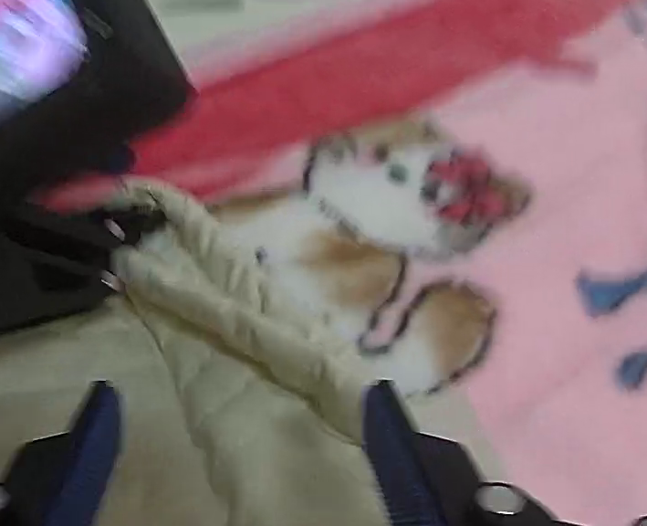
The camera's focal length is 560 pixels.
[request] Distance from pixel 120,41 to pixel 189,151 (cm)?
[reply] Close to 25.7 cm.
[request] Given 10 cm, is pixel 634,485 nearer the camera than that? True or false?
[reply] False.
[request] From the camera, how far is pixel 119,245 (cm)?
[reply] 21.2 cm or so.
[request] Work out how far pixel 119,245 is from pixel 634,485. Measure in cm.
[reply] Straight line: 28.2 cm.
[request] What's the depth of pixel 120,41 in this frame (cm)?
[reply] About 11.4 cm from the camera.
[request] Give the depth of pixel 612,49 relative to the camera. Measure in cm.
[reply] Roughly 52.5 cm.
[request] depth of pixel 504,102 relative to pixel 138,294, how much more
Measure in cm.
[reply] By about 21.6 cm.
